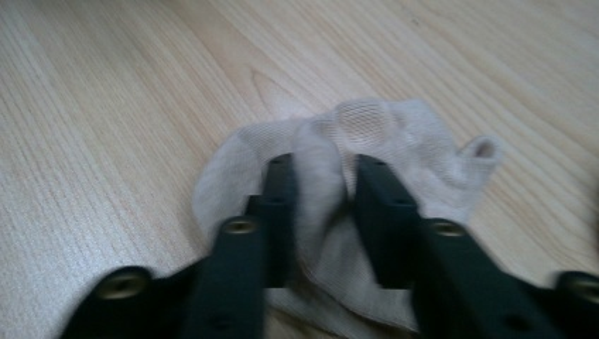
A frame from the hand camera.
Tell me the distance from the viewpoint to the spot at pixel (x=180, y=93).
1: 5.3 inches 2: 8.4 inches
1
Is it the spot at pixel (x=38, y=168) or the spot at pixel (x=84, y=38) that's farther from the camera?
1: the spot at pixel (x=38, y=168) 2: the spot at pixel (x=84, y=38)
2
Say the depth of the sock near (x=394, y=139).
1: 6.0 inches 2: 4.2 inches
2
Checking: how far is the spot at pixel (x=368, y=37) from my camera right now?
1: 3.2 inches 2: 6.7 inches
2
